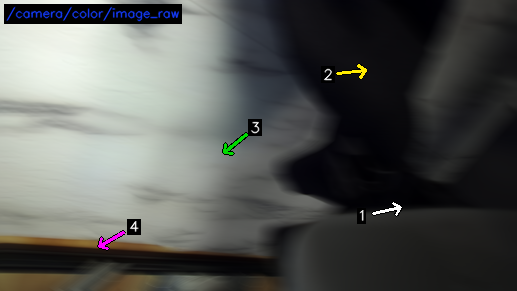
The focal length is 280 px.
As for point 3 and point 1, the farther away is point 3.
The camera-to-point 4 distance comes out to 0.330m.
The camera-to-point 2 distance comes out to 0.125m.
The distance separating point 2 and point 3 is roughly 0.217m.
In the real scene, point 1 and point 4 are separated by 0.330m, point to point.
